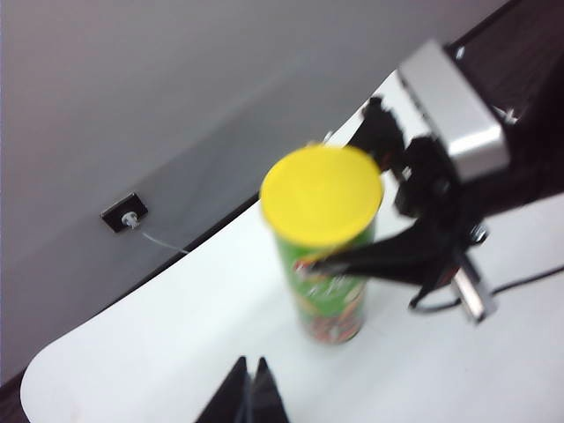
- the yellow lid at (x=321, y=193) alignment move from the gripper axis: 27 mm right, 25 mm down
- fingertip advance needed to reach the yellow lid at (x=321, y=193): 148 mm
